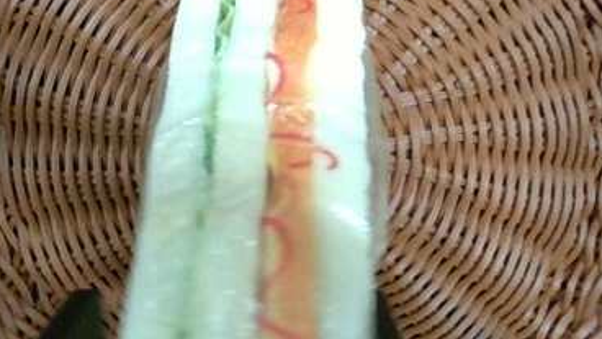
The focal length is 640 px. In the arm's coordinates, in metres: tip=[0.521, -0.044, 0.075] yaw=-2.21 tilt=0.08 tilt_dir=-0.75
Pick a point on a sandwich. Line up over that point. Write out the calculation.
Sandwich: pixel (259, 203)
Spot straight below the gripper: (232, 316)
Error right in the picture ≈ 0.007 m
Error up in the picture ≈ 0.035 m
Picture right, in the arm's axes = (cos(yaw), sin(yaw)) = (cos(-2.21), sin(-2.21)) = (-0.597, -0.803)
Picture up, in the arm's axes = (-sin(yaw), cos(yaw)) = (0.803, -0.597)
Move = error right × picture right + error up × picture up = 0.007 × (-0.597, -0.803) + 0.035 × (0.803, -0.597) = (0.024, -0.027) m
Goal = tip + move = (0.521, -0.044) + (0.024, -0.027) = (0.545, -0.071) m
Length of the move = √(0.024² + (-0.027)²) = 0.036 m
Lined up before moving (within 0.02 m)? 0.036 ≥ 0.02, so no
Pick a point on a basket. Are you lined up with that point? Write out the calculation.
Basket: pixel (571, 122)
Spot straight below the gripper: (232, 316)
Error right in the picture ≈ 0.115 m
Error up in the picture ≈ 0.043 m
Picture right, in the arm's axes = (cos(yaw), sin(yaw)) = (cos(-2.21), sin(-2.21)) = (-0.597, -0.803)
Picture up, in the arm's axes = (-sin(yaw), cos(yaw)) = (0.803, -0.597)
Move = error right × picture right + error up × picture up = 0.115 × (-0.597, -0.803) + 0.043 × (0.803, -0.597) = (-0.034, -0.118) m
Goal = tip + move = (0.521, -0.044) + (-0.034, -0.118) = (0.487, -0.162) m
Length of the move = √((-0.034)² + (-0.118)²) = 0.123 m
Lined up (within 0.02 m)? 0.123 ≥ 0.02, so no
